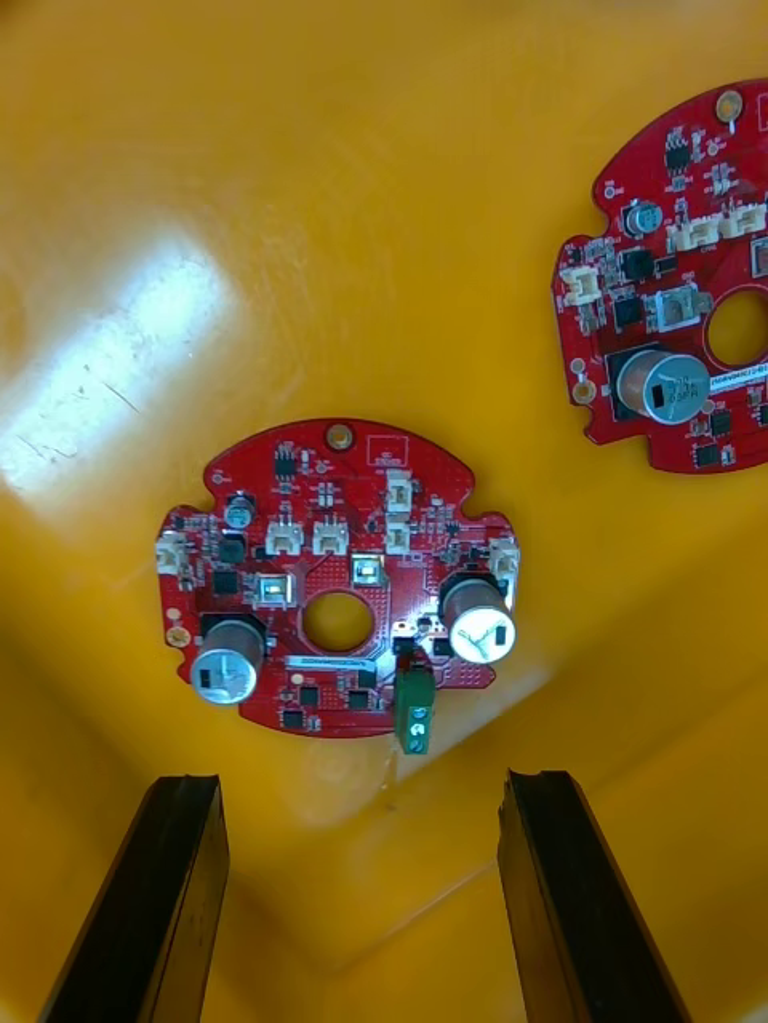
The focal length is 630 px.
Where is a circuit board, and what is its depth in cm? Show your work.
Position in the image: (687, 214)
Edges: (660, 117), (660, 467)
Span in the image = 467 - 117 = 350 px
Actual span ~ 8.2 cm
Depth = focal length * actual span / span in the image = 630 * 8.2 / 350 = 14.8 cm
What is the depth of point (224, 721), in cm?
17.8
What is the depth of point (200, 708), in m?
0.177
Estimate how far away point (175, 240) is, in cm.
15.5
